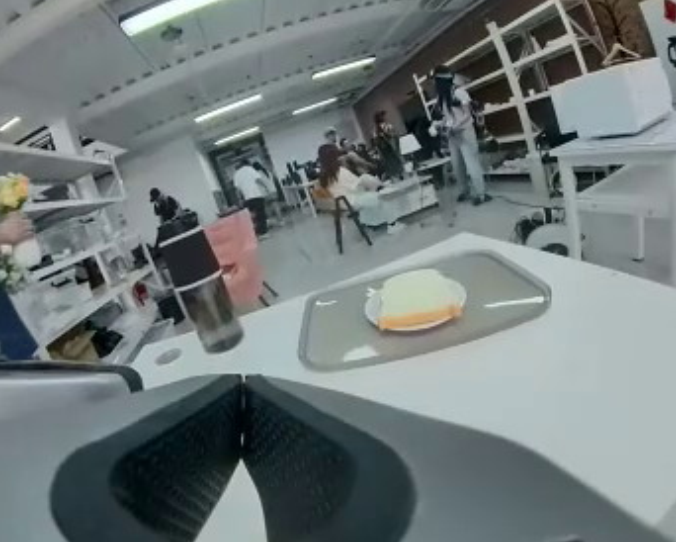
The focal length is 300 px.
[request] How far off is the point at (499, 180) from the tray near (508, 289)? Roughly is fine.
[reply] 4.9 m
